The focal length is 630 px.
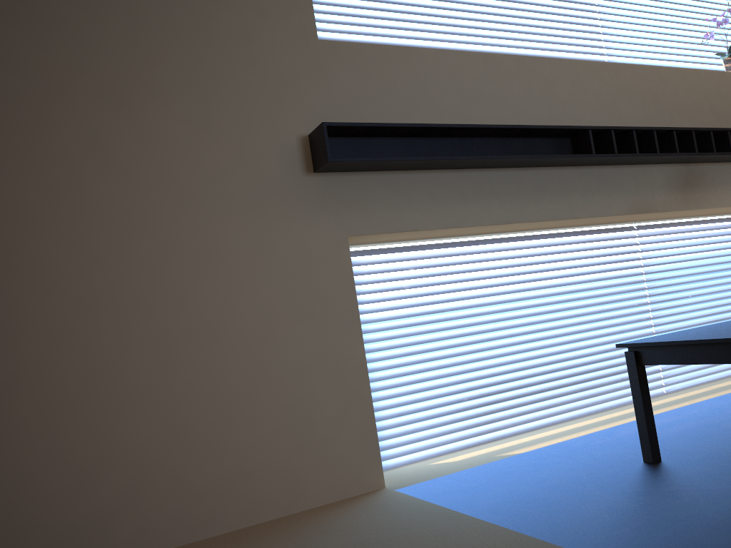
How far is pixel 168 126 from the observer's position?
125 inches

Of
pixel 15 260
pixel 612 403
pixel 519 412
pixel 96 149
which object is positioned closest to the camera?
pixel 15 260

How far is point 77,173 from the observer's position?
116 inches

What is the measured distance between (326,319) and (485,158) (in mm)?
1367

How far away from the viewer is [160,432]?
298cm

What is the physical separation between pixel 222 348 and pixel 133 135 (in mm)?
1125

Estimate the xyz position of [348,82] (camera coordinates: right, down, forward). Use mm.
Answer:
(-101, -1202, 3652)

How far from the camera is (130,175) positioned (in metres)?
3.05

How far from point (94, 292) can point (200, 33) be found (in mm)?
1452

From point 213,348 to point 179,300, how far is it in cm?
29

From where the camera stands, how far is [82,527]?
279 cm

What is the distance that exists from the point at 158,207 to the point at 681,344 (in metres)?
2.56

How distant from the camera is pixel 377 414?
3.90 metres

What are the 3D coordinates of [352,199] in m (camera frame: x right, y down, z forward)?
(-0.07, -0.52, 3.57)

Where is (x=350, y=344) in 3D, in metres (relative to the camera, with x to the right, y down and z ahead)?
(-0.08, 0.30, 3.46)

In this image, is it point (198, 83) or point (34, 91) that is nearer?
point (34, 91)

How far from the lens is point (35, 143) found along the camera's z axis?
2.88 m

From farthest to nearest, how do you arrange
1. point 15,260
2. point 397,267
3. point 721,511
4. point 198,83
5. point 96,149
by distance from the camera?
point 397,267, point 198,83, point 96,149, point 15,260, point 721,511

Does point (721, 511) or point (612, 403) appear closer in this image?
point (721, 511)

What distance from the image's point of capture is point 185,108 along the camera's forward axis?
3.21 meters

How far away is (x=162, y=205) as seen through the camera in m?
3.10

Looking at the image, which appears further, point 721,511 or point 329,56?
point 329,56

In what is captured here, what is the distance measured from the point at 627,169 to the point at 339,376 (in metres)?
2.73
